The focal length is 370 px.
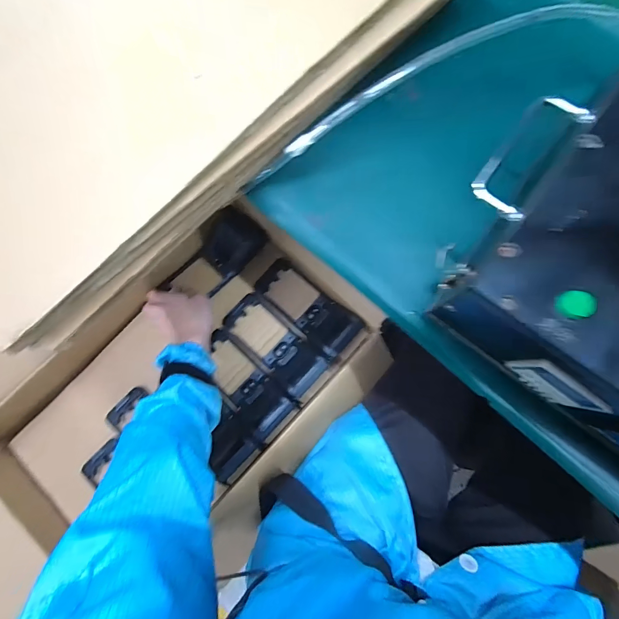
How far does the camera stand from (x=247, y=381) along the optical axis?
0.575m

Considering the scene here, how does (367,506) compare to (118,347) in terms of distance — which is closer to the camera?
(367,506)

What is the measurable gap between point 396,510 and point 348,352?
22.4 centimetres

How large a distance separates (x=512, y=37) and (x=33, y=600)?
0.618m

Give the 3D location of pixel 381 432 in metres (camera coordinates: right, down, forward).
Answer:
(0.097, 0.166, 0.496)

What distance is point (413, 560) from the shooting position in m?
0.405

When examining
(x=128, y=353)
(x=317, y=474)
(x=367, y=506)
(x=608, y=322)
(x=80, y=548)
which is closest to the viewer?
(x=608, y=322)

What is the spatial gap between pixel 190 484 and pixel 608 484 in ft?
1.077

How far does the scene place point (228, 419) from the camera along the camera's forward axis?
1.833 ft

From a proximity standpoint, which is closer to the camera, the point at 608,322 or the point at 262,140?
the point at 608,322

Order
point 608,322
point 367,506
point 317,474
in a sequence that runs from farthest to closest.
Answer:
point 317,474 → point 367,506 → point 608,322

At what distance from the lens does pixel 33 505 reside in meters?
0.525

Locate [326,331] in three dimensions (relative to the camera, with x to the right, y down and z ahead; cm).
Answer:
(2.5, 3.4, 55.7)

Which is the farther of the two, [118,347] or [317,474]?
[118,347]

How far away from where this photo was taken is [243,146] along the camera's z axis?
11.74 inches

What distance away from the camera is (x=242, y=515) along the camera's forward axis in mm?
569

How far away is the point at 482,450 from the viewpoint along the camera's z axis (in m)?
0.669

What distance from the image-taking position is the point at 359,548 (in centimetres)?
41.8

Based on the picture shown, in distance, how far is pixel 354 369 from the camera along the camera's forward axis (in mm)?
537

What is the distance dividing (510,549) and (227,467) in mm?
368

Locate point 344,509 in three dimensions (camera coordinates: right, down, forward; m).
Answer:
(0.043, 0.243, 0.448)

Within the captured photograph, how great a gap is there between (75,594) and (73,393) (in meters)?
0.425

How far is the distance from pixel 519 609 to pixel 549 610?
3.7 centimetres
